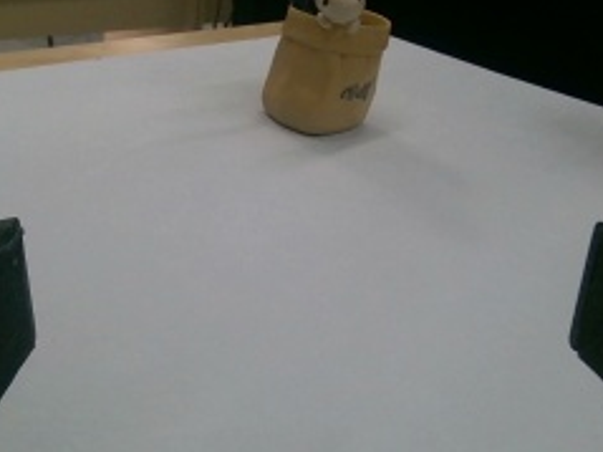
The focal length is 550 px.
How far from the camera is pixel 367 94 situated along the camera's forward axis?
1.330ft

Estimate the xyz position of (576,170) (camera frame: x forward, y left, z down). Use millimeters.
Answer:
(436, -206, -42)

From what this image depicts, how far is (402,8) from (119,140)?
0.95 m

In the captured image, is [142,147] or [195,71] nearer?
[142,147]

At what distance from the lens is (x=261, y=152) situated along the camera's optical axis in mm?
359

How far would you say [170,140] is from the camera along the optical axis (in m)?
0.35

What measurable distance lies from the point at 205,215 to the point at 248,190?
40 millimetres

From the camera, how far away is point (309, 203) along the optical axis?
31.5 cm

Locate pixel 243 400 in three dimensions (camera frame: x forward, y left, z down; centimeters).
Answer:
(18.9, 2.0, 6.1)

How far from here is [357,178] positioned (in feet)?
1.16

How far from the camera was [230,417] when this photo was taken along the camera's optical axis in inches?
7.16

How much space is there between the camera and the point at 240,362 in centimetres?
20.3

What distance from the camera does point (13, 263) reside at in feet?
0.26

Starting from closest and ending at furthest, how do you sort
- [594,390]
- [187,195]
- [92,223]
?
[594,390] → [92,223] → [187,195]

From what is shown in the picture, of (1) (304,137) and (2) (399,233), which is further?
(1) (304,137)

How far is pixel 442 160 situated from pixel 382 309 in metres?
0.19

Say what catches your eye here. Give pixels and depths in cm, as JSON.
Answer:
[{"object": "holder", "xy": [324, 69], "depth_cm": 37.3}]

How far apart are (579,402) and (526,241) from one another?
12.1cm
